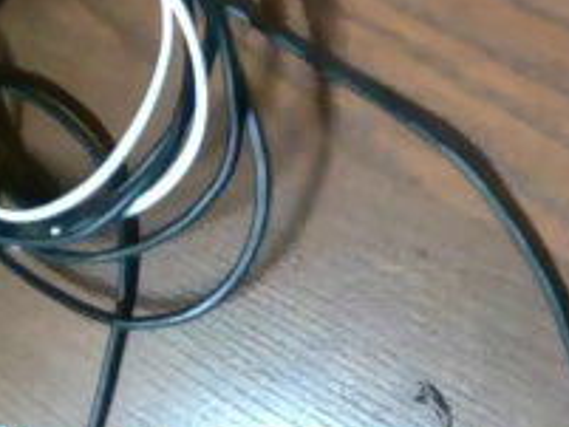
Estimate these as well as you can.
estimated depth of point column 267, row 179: 290mm
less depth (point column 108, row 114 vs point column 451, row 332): point column 451, row 332
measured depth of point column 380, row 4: 291mm
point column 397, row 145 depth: 286mm
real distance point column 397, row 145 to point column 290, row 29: 53mm
